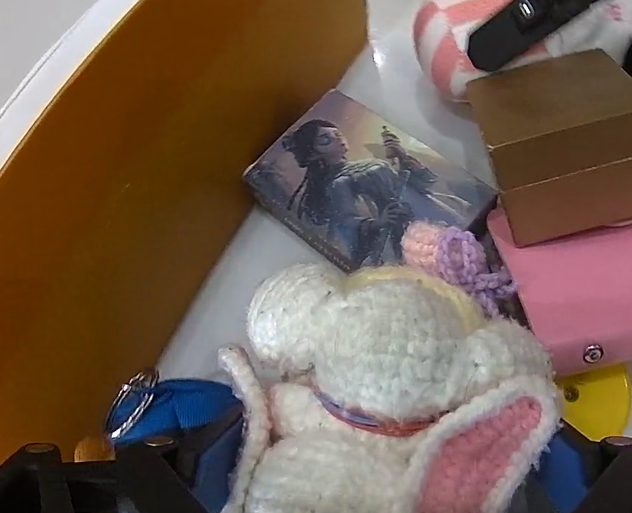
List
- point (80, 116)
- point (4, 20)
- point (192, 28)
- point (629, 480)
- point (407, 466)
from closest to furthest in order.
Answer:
point (629, 480)
point (407, 466)
point (80, 116)
point (192, 28)
point (4, 20)

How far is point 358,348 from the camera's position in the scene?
0.12 meters

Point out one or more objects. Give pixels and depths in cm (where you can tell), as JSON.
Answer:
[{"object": "yellow disc", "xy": [606, 394], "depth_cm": 15.5}, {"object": "picture-printed card box", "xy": [368, 185], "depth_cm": 20.1}, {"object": "white crocheted bunny", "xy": [390, 383], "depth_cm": 11.4}, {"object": "gold box", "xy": [573, 149], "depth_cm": 15.3}, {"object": "key ring", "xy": [134, 401]}, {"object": "open orange box", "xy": [97, 164], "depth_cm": 14.7}]

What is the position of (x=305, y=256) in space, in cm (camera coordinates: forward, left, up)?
(22.1, 0.4, 0.0)

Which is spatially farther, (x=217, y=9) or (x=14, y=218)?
(x=217, y=9)

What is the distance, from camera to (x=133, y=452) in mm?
96

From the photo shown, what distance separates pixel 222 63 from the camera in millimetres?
174

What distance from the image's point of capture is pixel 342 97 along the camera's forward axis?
0.22 m

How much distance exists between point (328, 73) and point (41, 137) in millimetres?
144

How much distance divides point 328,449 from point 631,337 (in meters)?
0.09

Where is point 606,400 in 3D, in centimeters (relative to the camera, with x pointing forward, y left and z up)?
(15.5, -9.3, -4.6)

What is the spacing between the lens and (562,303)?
5.97 inches

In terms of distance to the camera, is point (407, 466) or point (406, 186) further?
point (406, 186)

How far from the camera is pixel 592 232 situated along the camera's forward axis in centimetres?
16.9

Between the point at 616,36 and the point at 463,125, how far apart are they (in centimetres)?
8.0

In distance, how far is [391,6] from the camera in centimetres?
27.2

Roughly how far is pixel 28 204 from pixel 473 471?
5.03 inches

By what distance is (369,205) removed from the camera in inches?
7.78
